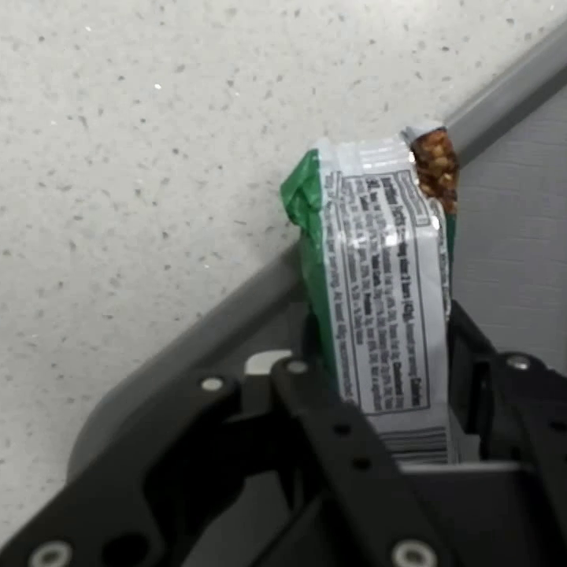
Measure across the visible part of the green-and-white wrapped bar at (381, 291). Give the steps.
Real size: about 3.7 cm
Endpoints: (306, 290), (449, 293)
Size in pixels = sqrt((449 - 306)^2 + (293 - 290)^2) = 143 px
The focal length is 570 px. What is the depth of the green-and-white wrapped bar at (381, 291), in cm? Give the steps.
Depth = focal length * real size / size in pixels = 570 * 3.7 / 143 = 14.7 cm
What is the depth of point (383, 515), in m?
0.075
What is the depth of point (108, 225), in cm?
20.3
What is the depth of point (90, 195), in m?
0.200
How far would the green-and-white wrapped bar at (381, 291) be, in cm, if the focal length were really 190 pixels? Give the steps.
Depth = focal length * real size / size in pixels = 190 * 3.7 / 143 = 4.9 cm
